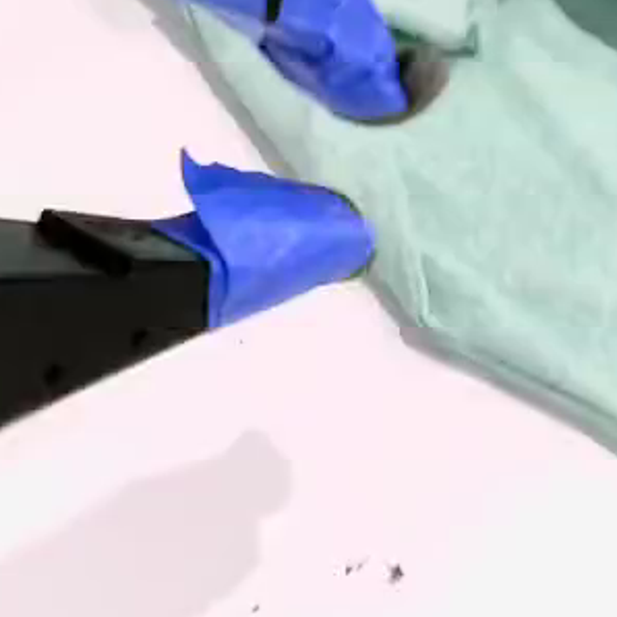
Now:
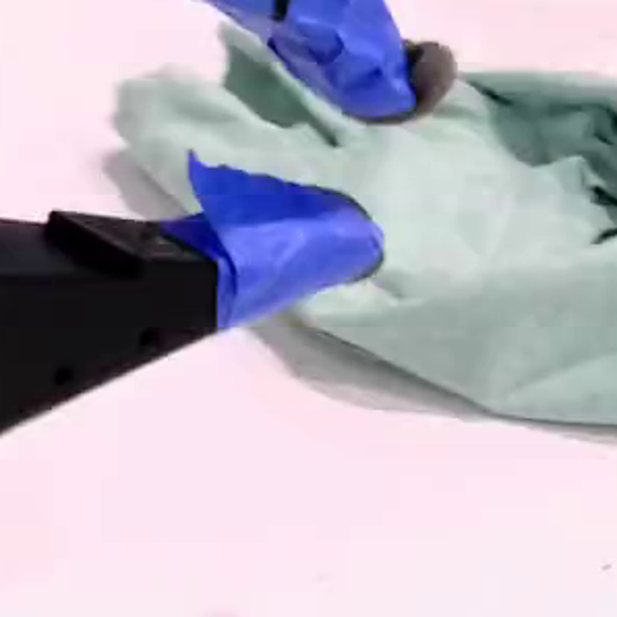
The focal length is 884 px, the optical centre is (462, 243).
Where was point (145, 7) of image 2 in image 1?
out of view
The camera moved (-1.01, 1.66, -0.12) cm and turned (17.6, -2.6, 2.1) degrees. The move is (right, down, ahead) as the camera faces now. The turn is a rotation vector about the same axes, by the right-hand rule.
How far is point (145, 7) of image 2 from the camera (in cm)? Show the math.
In image 1: out of view, so can't triangulate
Depth by eye ≈ 44.9 cm
